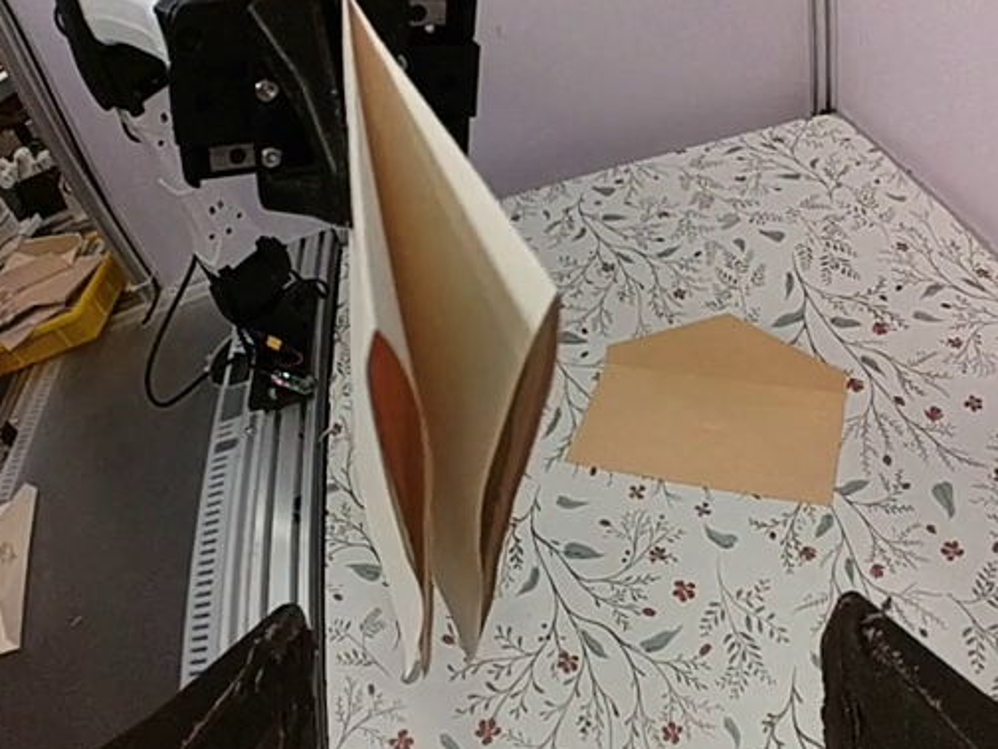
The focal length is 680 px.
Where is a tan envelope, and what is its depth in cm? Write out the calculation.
Pixel: (707, 403)
Edge pixels: (601, 382), (842, 422)
Span in pixels = sqrt((842 - 601)^2 + (422 - 382)^2) = 244 px
Actual span: about 21.4 cm
Distance = focal length * actual span / span in pixels = 680 * 21.4 / 244 = 59.6 cm
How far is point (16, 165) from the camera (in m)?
1.043
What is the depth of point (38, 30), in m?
0.617
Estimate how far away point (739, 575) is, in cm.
44.1
